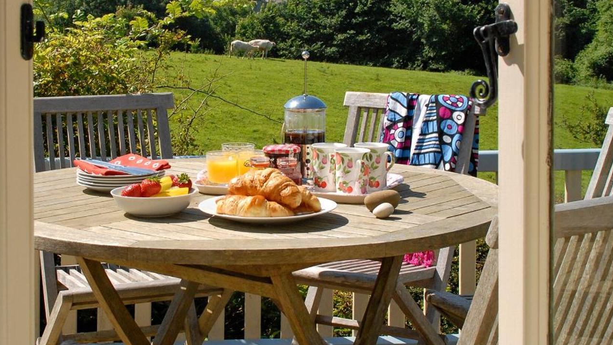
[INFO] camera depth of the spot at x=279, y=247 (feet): 7.8
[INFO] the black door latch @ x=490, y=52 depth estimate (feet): 6.7
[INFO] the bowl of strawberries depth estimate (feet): 8.8
